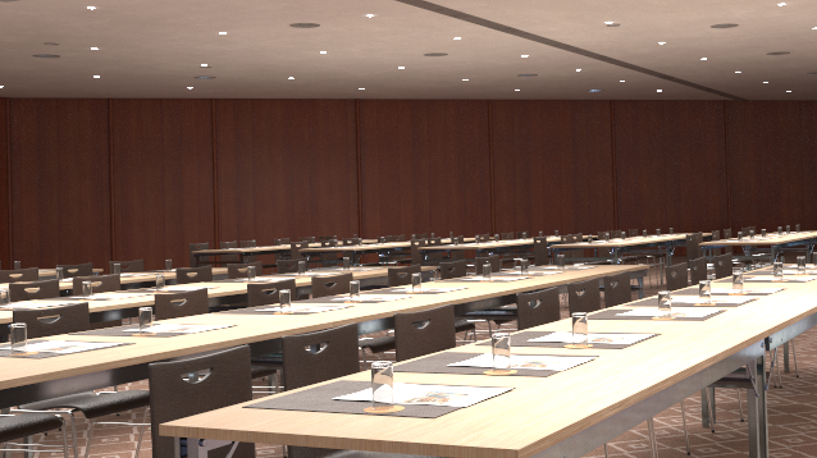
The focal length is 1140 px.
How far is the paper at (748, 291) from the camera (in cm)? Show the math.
Edge pixels: (710, 292), (780, 291)
Actual size ≈ 38.2 cm
Size in pixels = √((780 − 710)² + (292 − 291)²) = 70 px
Distance = focal length × actual size / size in pixels = 1140 × 38.2 / 70 = 622.1 cm
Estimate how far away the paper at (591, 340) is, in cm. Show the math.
Edge pixels: (528, 337), (649, 338)
Actual size ≈ 45.0 cm
Size in pixels = √((649 − 528)² + (338 − 337)²) = 121 px
Distance = focal length × actual size / size in pixels = 1140 × 45.0 / 121 = 424.0 cm
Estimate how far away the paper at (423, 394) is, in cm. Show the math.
Edge pixels: (334, 399), (511, 388)
Actual size ≈ 47.4 cm
Size in pixels = √((511 − 334)² + (399 − 388)²) = 177 px
Distance = focal length × actual size / size in pixels = 1140 × 47.4 / 177 = 305.3 cm
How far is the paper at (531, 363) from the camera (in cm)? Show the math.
Edge pixels: (448, 365), (596, 357)
Actual size ≈ 47.3 cm
Size in pixels = √((596 − 448)² + (365 − 357)²) = 148 px
Distance = focal length × actual size / size in pixels = 1140 × 47.3 / 148 = 364.3 cm
